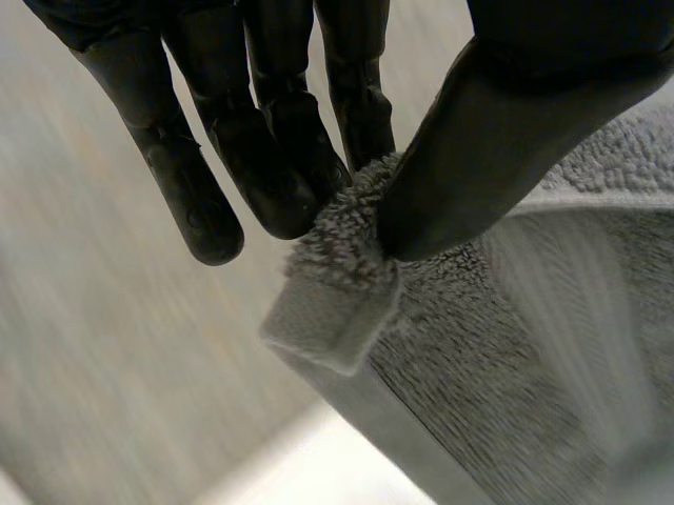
which one closer to camera, the spot at [393, 18] or the spot at [23, 406]? The spot at [23, 406].
Please tell me the depth of the spot at [147, 351] as seen from the camera. 50.0 centimeters.
How far does the camera sit from the spot at [122, 299]? 48.9 centimeters.
Checking: how far is the spot at [294, 465] from my camera right now? 48.4 centimeters.
